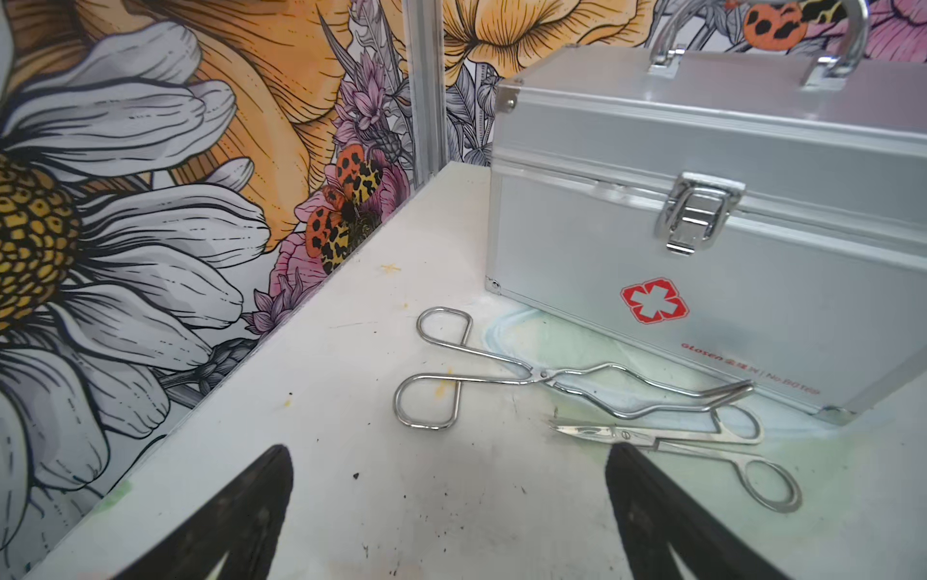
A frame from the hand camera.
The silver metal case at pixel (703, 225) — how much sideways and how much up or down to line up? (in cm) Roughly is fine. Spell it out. right fourteen centimetres and up three centimetres
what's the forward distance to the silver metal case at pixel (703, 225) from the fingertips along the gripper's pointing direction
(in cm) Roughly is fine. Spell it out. eleven centimetres
